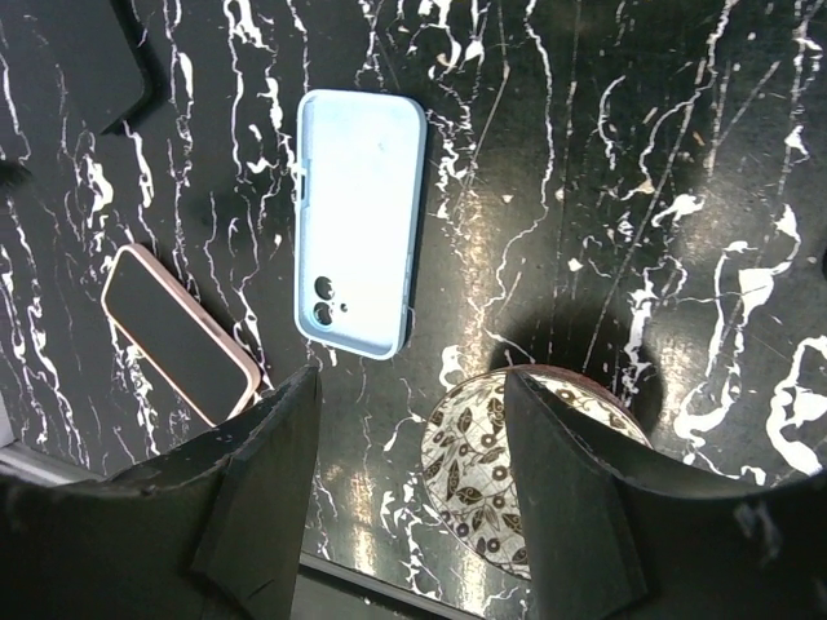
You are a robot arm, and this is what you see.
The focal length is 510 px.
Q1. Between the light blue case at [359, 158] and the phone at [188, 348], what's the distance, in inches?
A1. Somewhere around 8.1 in.

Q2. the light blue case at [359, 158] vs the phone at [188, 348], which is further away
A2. It would be the phone.

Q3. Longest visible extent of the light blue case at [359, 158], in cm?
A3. I'd put the light blue case at [359, 158] at 15.3 cm.

